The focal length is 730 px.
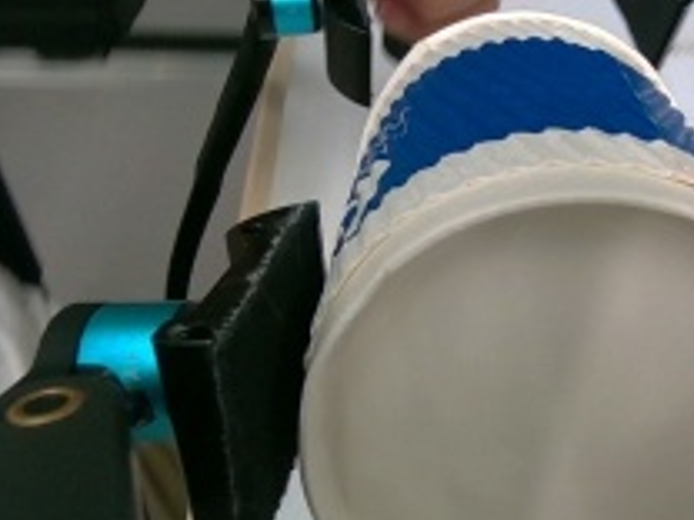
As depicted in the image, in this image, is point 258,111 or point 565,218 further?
point 258,111

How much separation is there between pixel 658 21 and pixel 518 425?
0.14m

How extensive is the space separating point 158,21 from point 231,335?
5.489ft

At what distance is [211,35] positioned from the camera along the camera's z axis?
5.171ft

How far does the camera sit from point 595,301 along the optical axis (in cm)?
7.1

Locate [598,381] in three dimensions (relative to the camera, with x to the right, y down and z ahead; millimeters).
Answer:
(27, 13, 74)

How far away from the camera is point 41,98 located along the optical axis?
5.049 feet

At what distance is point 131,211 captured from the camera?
1.30 m

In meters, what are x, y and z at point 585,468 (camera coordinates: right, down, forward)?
(0.027, 0.024, 0.078)

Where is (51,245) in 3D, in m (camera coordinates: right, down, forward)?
(-0.460, -0.022, 1.272)

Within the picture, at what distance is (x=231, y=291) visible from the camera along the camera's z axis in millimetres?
86

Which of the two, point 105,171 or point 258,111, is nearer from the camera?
point 258,111

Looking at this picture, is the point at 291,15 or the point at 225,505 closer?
the point at 225,505

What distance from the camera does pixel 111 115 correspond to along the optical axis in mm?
1477

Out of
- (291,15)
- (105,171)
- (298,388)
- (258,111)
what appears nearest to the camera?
(298,388)

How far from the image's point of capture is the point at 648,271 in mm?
69

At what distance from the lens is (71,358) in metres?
0.09

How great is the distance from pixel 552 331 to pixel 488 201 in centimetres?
1.6

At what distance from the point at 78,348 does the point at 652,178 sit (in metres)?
0.07

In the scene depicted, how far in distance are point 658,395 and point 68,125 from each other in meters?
1.52

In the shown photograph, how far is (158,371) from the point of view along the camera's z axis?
0.08 meters

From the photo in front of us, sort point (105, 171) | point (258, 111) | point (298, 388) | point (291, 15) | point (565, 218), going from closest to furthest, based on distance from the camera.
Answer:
point (565, 218) < point (298, 388) < point (291, 15) < point (258, 111) < point (105, 171)

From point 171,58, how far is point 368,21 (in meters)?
1.50
